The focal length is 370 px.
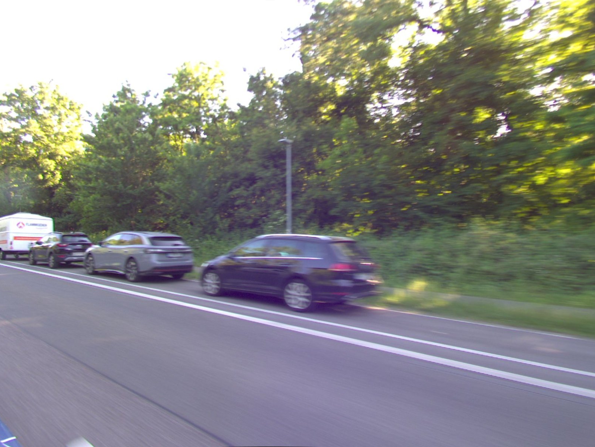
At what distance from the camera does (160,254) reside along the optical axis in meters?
10.7

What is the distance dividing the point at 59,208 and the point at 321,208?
35.8 meters

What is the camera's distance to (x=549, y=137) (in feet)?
49.7

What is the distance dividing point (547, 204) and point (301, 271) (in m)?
16.6

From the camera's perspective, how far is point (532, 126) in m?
14.9

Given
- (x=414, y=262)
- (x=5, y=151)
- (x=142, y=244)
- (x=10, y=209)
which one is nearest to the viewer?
(x=142, y=244)

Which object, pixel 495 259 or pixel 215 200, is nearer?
pixel 495 259

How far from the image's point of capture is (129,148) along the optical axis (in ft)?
79.3

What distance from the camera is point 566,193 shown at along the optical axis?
15244mm

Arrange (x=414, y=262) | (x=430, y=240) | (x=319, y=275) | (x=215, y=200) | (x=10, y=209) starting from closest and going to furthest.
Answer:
(x=319, y=275) < (x=414, y=262) < (x=430, y=240) < (x=215, y=200) < (x=10, y=209)

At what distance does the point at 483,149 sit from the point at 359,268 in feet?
39.8

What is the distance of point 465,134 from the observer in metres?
16.8

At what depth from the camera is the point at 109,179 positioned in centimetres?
2391

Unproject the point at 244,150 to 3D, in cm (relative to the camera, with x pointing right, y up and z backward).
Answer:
(-335, 450, -2337)

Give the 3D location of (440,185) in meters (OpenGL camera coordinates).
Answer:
(7.20, 1.87, -19.29)

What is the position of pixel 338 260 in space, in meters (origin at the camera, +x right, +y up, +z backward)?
(0.74, -0.66, -6.88)

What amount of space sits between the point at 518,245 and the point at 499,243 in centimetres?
51

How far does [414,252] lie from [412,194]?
4301 mm

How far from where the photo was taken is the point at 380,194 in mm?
17832

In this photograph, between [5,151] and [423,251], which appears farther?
[5,151]

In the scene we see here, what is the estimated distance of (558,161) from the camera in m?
15.2

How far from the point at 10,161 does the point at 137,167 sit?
27715mm

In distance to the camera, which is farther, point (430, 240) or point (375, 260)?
point (430, 240)
